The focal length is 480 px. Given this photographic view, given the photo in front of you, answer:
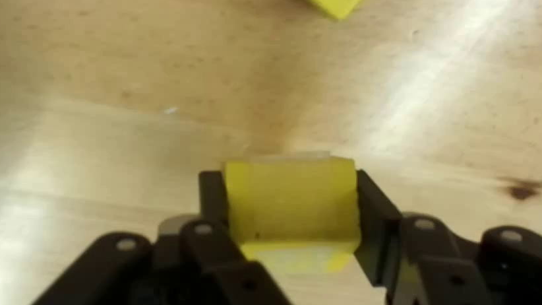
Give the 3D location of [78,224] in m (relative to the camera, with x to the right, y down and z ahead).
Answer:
(-0.088, 0.033, 0.213)

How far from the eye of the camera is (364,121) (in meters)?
0.21

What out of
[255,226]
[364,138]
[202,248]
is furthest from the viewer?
[364,138]

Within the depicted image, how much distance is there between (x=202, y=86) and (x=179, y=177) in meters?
0.04

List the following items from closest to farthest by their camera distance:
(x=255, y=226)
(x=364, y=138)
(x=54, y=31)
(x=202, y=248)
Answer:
(x=202, y=248), (x=255, y=226), (x=54, y=31), (x=364, y=138)

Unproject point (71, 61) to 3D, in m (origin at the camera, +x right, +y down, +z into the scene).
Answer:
(-0.079, -0.036, 0.186)

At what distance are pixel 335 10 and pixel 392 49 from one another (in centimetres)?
5.1

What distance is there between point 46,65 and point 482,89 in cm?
17.5

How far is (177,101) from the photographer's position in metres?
0.20

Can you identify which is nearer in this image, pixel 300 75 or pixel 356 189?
pixel 356 189

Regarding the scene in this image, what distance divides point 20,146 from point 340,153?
0.450ft

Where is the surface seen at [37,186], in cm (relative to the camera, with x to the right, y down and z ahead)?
(-10.4, 1.5, 20.4)

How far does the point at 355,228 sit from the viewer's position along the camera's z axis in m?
0.15

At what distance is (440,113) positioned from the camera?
0.21m

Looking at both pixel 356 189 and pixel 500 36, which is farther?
pixel 500 36

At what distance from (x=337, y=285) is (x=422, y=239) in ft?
0.42

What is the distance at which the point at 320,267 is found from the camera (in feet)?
0.53

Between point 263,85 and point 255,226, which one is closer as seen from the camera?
point 255,226

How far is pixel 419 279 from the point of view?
10.0 cm

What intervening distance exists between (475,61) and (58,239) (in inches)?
7.66

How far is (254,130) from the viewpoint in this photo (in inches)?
8.09

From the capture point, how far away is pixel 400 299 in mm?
117

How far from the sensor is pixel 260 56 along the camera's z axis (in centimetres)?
19.4
